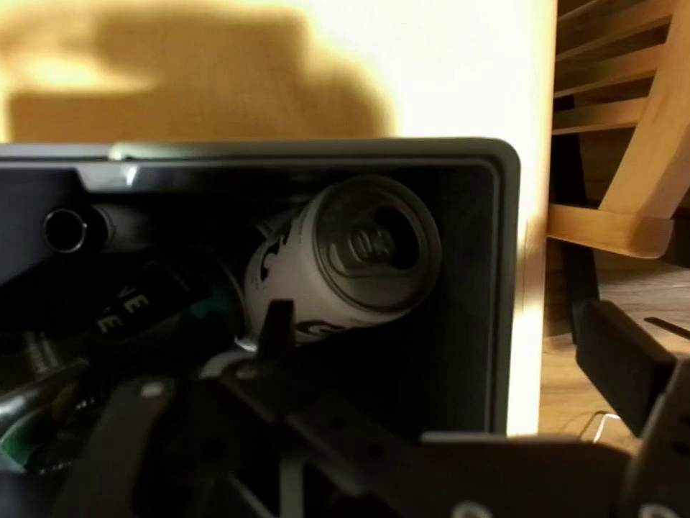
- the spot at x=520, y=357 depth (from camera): 527 millimetres.
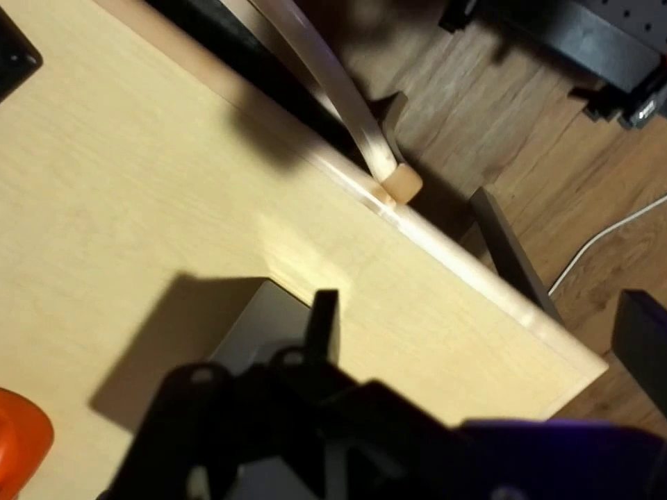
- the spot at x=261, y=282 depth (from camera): 644 millimetres.
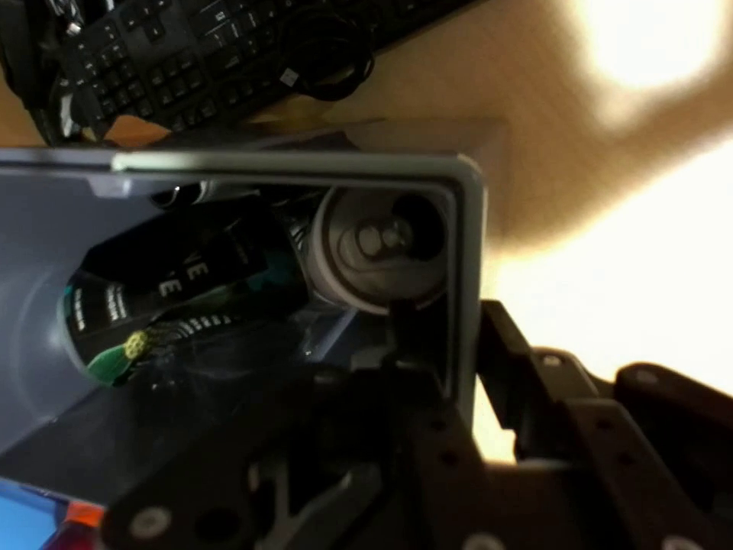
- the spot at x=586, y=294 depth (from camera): 501 millimetres.
